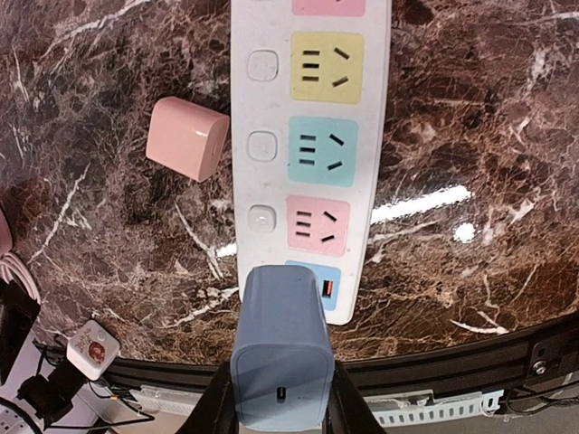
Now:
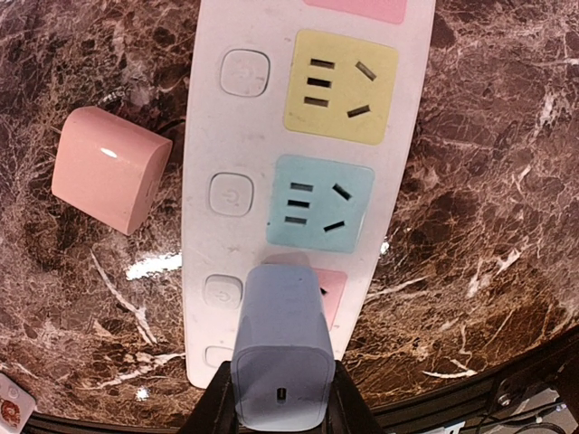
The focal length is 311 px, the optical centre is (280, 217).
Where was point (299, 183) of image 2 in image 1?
[306, 134]
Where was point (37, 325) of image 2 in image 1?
[129, 269]
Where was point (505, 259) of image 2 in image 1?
[517, 208]
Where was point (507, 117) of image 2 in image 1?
[495, 74]
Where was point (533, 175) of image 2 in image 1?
[533, 127]
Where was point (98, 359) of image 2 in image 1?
[176, 296]
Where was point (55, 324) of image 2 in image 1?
[144, 266]
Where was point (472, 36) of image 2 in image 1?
[449, 10]
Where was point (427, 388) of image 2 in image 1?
[458, 340]
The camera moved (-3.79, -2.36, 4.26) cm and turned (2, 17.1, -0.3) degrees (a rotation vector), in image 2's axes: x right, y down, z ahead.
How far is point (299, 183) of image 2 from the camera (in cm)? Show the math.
Same point in image 1: (306, 134)
Lens distortion: small
Without the rotation = (306, 134) rotated by (-2, -17.1, 0.3) degrees = (213, 144)
Disparity in x = 213 − 299 = -86 px
Pixels from centre = 213 − 280 = -67 px
Depth = (focal length × move right − pixels from centre × move ahead) / disparity = (311 × (-3.79) − (-67) × 4.26) / (-86) = (-1178.69 − (-285.42)) / (-86) = -893.27 / (-86) = 10.4 cm
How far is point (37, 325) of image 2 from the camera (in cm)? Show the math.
Same point in image 1: (129, 269)
Lens distortion: too large to triangulate
Depth ≈ 17.8 cm
